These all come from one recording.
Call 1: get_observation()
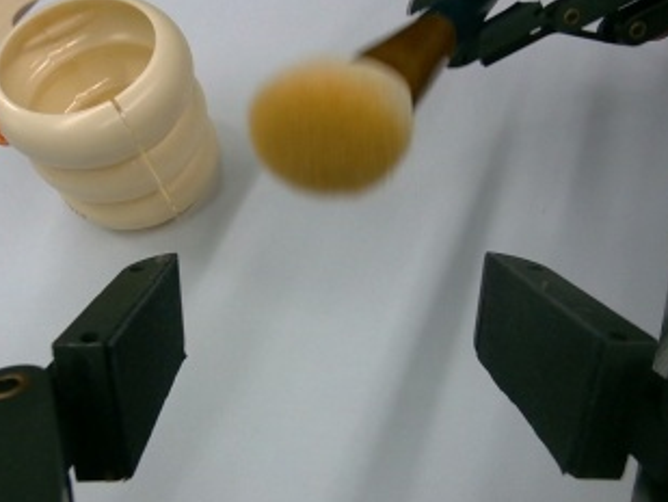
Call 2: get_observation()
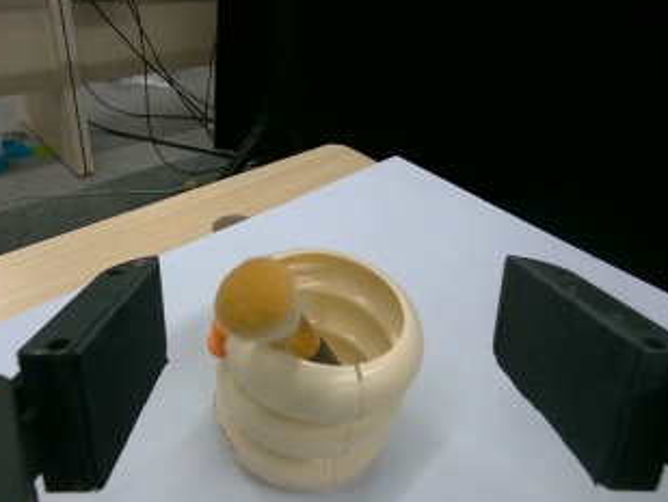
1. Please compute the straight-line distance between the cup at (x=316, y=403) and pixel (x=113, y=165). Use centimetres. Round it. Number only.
180
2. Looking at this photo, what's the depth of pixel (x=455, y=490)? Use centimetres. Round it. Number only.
27
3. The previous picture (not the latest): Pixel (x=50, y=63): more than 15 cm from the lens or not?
yes
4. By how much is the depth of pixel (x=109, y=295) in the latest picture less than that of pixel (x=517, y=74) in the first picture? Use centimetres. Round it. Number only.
26
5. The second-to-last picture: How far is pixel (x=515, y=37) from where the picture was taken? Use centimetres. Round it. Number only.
18
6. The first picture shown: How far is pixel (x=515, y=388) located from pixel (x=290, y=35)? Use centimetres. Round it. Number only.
33
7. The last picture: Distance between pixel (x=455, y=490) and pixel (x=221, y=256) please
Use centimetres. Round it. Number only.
25
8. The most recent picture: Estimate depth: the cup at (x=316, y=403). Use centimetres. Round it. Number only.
20
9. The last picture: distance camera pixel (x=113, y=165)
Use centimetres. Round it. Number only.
174
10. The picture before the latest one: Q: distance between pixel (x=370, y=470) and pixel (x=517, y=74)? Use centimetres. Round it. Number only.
28
